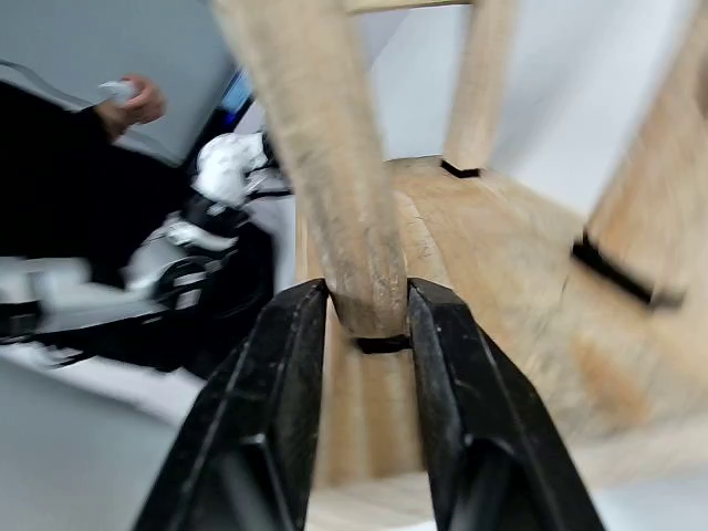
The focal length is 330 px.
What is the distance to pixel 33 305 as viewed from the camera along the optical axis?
0.298m

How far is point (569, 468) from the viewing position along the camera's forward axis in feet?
0.175

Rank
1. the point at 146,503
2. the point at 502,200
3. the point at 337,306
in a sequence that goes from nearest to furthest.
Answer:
the point at 146,503 < the point at 337,306 < the point at 502,200

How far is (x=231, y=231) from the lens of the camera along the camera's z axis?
379mm

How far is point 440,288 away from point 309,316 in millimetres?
35

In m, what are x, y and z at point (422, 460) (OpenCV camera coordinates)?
(0.015, 0.046, 0.084)

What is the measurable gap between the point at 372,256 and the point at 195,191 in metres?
0.334

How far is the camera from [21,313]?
0.958 ft

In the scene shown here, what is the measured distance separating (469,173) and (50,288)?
383 millimetres

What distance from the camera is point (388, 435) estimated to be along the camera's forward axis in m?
0.090

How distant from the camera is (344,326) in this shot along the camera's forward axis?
103 mm

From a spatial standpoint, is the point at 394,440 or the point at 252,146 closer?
the point at 394,440

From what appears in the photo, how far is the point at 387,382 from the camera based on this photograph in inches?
4.00

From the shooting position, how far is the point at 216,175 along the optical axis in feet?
1.136

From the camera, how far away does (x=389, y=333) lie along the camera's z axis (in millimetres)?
102

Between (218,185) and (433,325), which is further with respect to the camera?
(218,185)

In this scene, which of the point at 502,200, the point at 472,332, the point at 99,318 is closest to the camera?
the point at 472,332

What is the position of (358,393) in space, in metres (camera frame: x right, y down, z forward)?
(-0.001, 0.036, 0.102)

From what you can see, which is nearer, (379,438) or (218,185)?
(379,438)

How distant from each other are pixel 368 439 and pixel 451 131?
23.3 centimetres

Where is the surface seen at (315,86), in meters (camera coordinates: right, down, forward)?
(-0.010, -0.040, 0.072)

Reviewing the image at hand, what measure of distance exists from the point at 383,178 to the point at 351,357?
0.194 ft

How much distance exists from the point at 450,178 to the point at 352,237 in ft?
0.617
